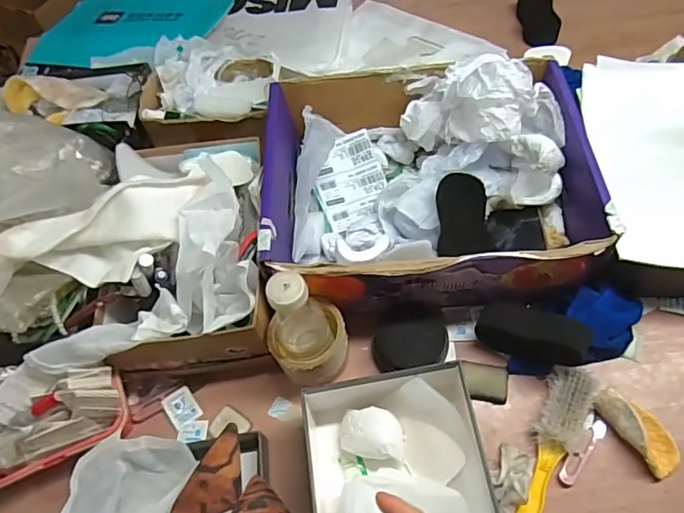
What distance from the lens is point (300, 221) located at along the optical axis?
0.668 meters

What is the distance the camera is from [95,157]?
0.731 meters

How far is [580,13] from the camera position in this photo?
3.130ft

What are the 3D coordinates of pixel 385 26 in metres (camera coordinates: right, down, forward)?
(0.085, -0.439, 0.981)

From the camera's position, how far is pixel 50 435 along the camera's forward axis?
582 mm

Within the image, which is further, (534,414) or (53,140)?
(53,140)

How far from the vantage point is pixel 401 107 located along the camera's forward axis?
754 mm

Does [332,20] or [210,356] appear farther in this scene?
[332,20]

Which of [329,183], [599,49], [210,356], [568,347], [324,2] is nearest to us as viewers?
[568,347]

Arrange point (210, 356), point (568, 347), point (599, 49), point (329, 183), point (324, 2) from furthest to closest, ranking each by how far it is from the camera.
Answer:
point (324, 2) → point (599, 49) → point (329, 183) → point (210, 356) → point (568, 347)

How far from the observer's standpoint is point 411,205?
2.206 feet

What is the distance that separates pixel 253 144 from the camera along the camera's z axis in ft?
2.404

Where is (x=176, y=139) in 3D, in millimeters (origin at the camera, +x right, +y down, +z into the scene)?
(-240, -171, 775)

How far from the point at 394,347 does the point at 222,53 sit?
545 mm

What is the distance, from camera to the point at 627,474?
55.4 centimetres

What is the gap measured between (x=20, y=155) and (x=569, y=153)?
2.229ft

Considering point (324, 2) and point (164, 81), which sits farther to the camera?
point (324, 2)

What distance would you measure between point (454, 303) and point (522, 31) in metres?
0.598

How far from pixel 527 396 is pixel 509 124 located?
13.15 inches

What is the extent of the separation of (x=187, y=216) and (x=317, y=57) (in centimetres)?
45.9

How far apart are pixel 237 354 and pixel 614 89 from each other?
0.679 metres

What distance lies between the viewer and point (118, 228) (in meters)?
0.605

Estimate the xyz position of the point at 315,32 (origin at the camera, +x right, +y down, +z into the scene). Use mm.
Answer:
(-46, -409, 946)
